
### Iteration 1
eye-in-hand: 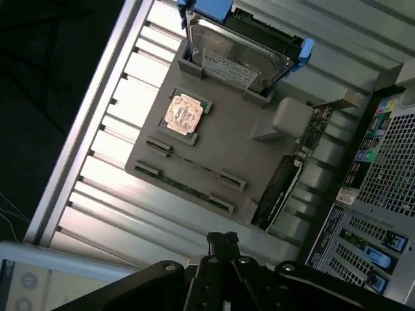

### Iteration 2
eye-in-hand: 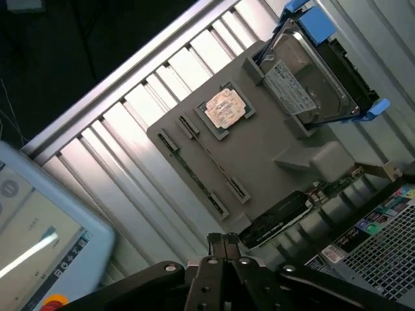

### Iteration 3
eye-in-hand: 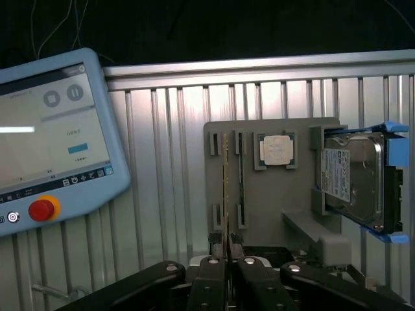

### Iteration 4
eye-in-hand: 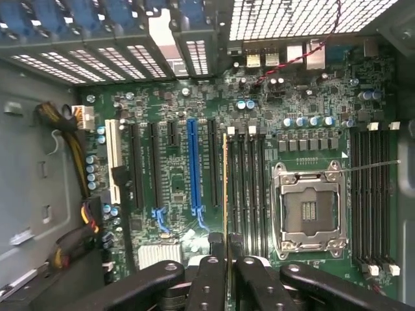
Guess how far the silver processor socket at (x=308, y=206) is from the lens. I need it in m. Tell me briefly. That's 0.262 m.
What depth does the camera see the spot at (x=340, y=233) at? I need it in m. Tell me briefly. It's roughly 0.263 m from the lens.
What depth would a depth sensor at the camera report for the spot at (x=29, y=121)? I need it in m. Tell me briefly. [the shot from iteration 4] Around 0.201 m.
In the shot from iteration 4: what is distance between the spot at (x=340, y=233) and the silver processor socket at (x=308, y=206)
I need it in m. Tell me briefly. Looks like 0.044 m.
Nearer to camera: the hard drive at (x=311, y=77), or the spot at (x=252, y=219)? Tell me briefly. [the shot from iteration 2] The hard drive at (x=311, y=77), by the look of it.
